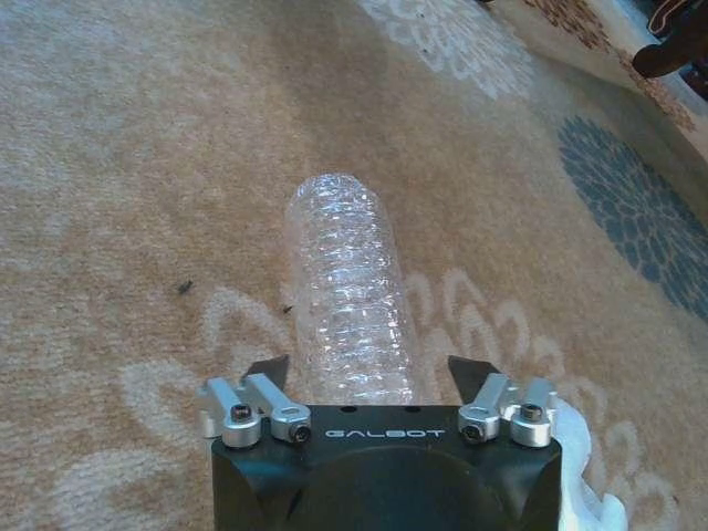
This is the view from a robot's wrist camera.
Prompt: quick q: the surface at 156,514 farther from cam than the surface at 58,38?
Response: no

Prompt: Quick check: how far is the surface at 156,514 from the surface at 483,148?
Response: Best guess: 18.0 inches.

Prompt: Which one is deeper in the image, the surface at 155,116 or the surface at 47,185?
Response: The surface at 155,116, by depth.

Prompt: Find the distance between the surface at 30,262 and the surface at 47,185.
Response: They're about 1.9 inches apart.

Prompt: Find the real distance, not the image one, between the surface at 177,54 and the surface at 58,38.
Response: Just about 3.0 inches.

